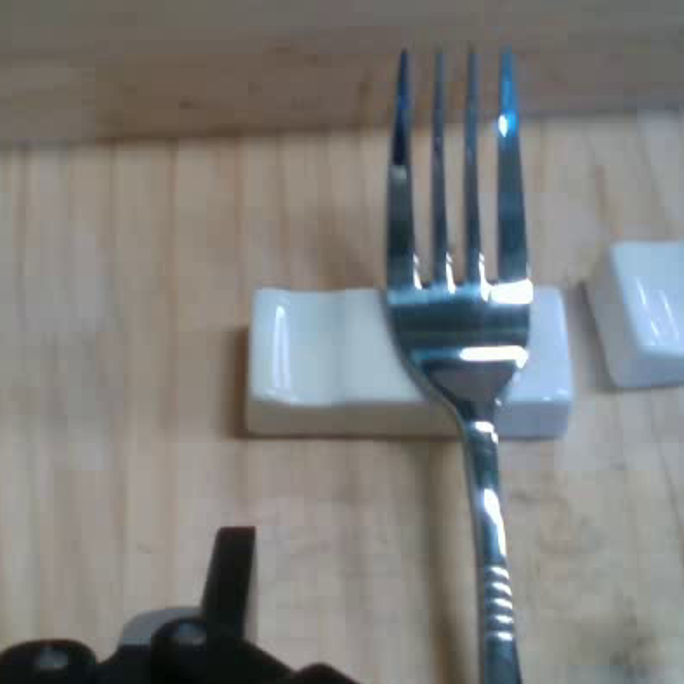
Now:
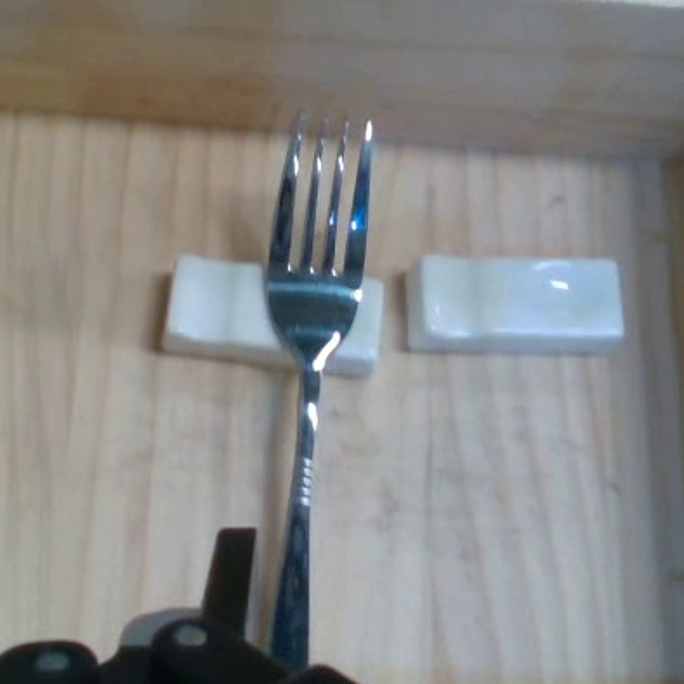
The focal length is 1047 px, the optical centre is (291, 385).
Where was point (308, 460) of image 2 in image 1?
[497, 570]
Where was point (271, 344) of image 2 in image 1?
[408, 395]
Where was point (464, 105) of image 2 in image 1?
[634, 33]
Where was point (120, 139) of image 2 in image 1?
[161, 163]
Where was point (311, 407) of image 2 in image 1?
[487, 487]
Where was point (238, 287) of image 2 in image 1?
[346, 322]
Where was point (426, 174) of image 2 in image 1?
[586, 151]
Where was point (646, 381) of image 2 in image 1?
out of view
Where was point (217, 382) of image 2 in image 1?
[336, 470]
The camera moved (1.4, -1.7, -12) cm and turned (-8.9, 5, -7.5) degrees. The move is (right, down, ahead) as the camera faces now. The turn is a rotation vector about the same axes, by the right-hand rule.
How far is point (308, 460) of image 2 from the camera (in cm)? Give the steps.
Same point in image 1: (497, 570)
Lens distortion: small
Without the rotation = (497, 570) rotated by (8.9, -5, 7.5) degrees = (386, 423)
Disparity in x = 386 − 308 = 78 px
Pixels from centre = 386 − 291 = 95 px
Depth = (focal length × move right − pixels from centre × move ahead) / disparity = (1047 × 1.4 − 95 × (-12)) / 78 = (1465.8 − (-1140)) / 78 = 2605.8 / 78 = 33.4 cm
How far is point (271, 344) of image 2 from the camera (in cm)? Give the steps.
Same point in image 1: (408, 395)
Lens distortion: small
Without the rotation = (408, 395) rotated by (8.9, -5, 7.5) degrees = (325, 241)
Disparity in y = 241 − 344 = -103 px
Pixels from centre = 241 − 385 = -144 px
Depth = (focal length × move down − pixels from centre × move ahead) / disparity = (1047 × (-1.7) − (-144) × (-12)) / (-103) = (-1779.9 − 1728) / (-103) = -3507.9 / (-103) = 34.1 cm
